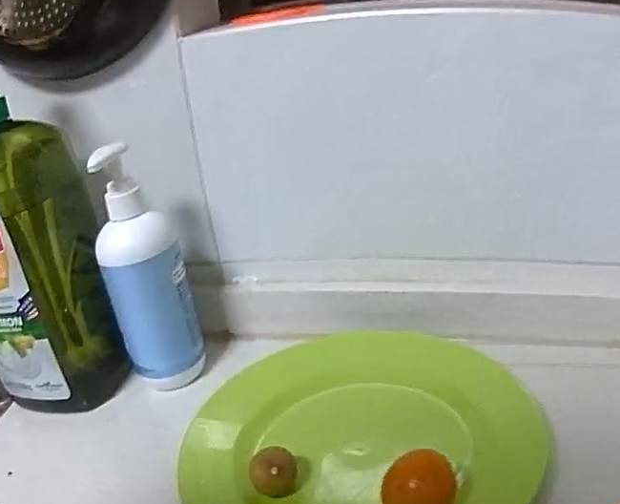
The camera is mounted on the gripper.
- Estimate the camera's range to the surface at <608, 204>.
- 0.379 meters.
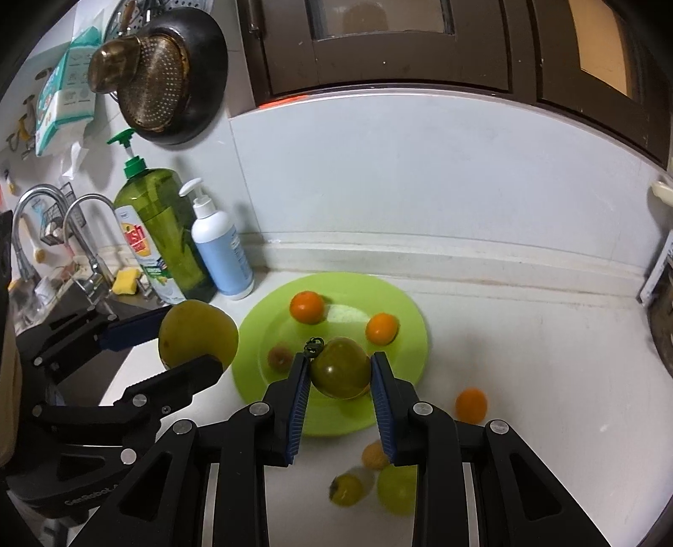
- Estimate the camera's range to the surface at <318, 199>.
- 0.338 meters.
